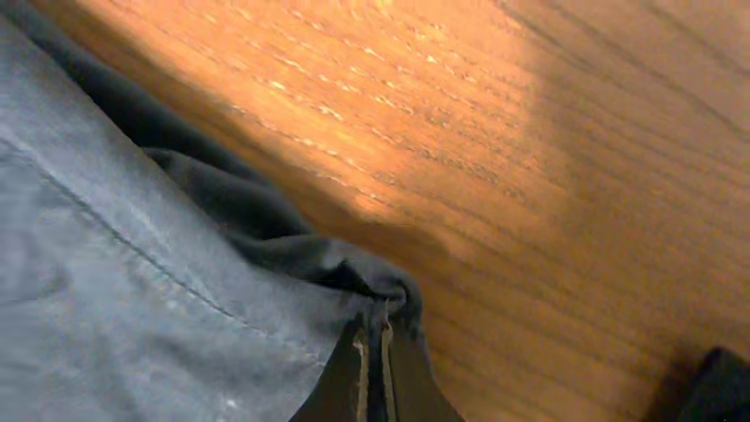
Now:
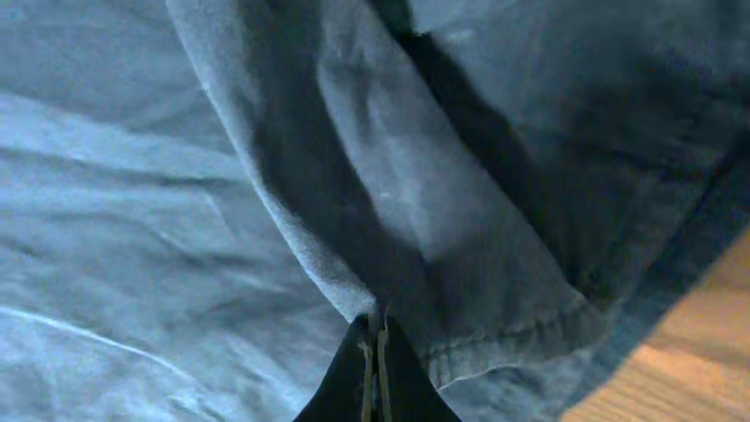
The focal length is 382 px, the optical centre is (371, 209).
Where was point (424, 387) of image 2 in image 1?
on the gripper
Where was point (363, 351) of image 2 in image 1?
on the gripper
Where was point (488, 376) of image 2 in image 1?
out of view
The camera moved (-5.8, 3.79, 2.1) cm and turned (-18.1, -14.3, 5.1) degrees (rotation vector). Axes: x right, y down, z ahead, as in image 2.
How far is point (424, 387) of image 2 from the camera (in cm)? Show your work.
Match in image 1: it moves with the camera, so can't triangulate
Estimated depth ≈ 6.1 cm
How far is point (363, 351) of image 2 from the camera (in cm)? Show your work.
Match in image 1: it moves with the camera, so can't triangulate
Estimated depth ≈ 7.4 cm
